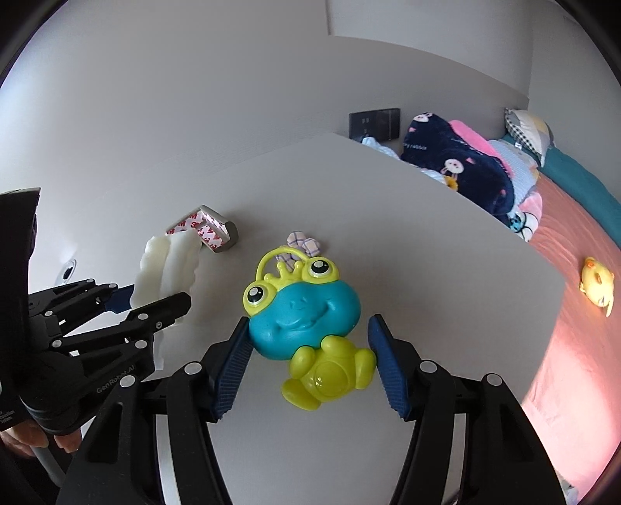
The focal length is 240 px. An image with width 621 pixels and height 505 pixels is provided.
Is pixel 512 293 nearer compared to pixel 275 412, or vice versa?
pixel 275 412

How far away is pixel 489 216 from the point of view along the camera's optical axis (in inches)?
9.78

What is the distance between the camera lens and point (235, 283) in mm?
209

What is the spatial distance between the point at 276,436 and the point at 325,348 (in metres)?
0.088

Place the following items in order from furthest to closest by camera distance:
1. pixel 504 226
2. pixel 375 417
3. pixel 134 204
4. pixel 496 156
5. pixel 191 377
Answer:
pixel 496 156 > pixel 134 204 > pixel 504 226 > pixel 375 417 > pixel 191 377

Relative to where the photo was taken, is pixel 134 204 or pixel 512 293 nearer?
pixel 512 293

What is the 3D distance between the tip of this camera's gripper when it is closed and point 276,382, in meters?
0.057

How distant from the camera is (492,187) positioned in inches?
14.18

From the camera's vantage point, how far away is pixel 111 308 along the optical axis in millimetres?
127

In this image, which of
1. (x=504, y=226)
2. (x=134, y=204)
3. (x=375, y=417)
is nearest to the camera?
(x=375, y=417)

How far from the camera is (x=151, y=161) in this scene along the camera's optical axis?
0.286 m

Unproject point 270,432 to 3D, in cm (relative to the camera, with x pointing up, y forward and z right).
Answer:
(-11.2, 12.6, -2.7)

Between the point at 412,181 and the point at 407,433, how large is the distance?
306 millimetres

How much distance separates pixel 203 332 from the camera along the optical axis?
0.583ft

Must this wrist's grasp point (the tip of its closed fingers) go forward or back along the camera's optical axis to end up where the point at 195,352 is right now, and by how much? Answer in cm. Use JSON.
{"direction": "forward", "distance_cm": 3.6}

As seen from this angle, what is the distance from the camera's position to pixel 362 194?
0.943 ft

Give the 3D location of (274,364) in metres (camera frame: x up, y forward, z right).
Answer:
(-0.074, 0.159, -0.026)

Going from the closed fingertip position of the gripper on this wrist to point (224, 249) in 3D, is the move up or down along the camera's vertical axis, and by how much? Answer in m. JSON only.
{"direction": "up", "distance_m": 0.049}

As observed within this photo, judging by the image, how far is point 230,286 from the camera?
20.7 centimetres

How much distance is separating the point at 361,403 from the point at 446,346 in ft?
0.256

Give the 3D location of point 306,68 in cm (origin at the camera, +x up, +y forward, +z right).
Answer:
(34.4, 32.0, -0.9)

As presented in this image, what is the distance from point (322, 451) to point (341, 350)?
8.6 cm

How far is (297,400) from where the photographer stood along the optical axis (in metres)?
0.092

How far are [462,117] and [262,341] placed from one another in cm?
103.1

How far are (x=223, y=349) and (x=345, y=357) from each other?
0.051 metres

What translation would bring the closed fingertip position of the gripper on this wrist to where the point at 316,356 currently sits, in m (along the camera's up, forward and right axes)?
(-0.003, -0.034, 0.001)

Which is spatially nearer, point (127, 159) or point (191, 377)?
point (191, 377)
